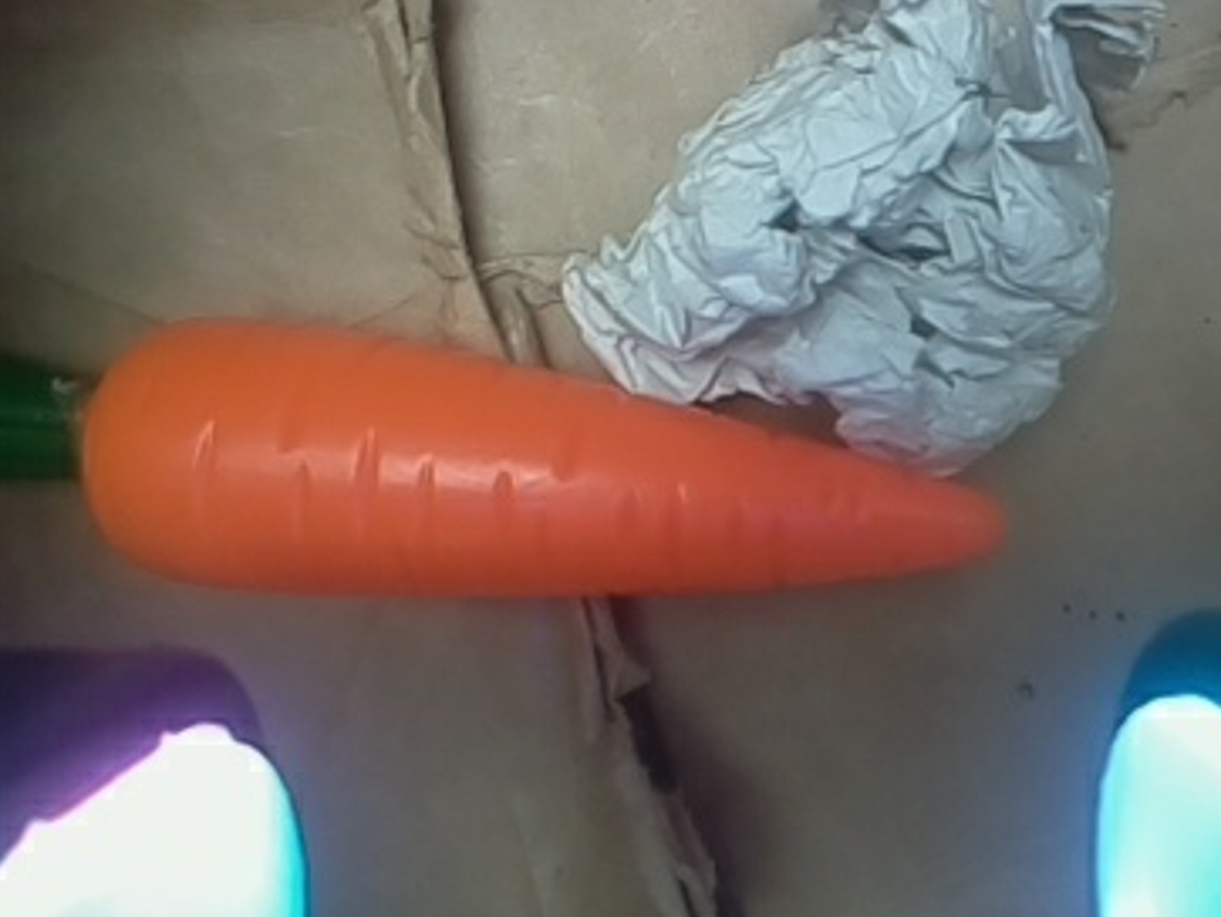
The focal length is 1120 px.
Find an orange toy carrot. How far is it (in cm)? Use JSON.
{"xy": [524, 463], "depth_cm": 10.4}
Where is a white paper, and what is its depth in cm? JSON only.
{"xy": [871, 230], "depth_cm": 9.7}
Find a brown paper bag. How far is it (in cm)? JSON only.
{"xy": [35, 45], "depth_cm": 12.5}
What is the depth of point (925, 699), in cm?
13.5
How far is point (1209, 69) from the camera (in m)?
0.125
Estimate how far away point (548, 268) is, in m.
0.123
